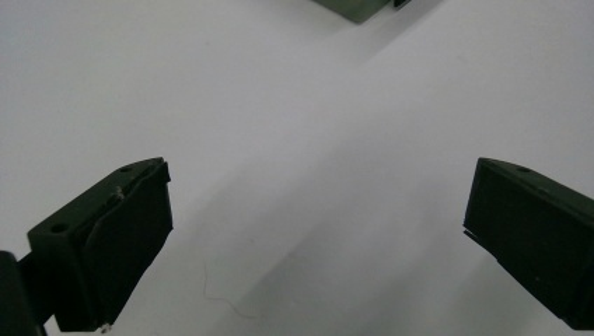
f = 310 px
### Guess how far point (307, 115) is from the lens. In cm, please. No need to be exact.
The camera is 16 centimeters from point (307, 115).

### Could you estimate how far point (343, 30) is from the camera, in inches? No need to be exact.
That's 8 inches.

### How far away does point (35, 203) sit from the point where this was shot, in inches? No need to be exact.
It's roughly 6 inches from the lens.

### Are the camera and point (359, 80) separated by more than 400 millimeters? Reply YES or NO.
NO

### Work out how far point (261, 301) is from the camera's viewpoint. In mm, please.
Somewhere near 122 millimeters.

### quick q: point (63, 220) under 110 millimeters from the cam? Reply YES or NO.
YES

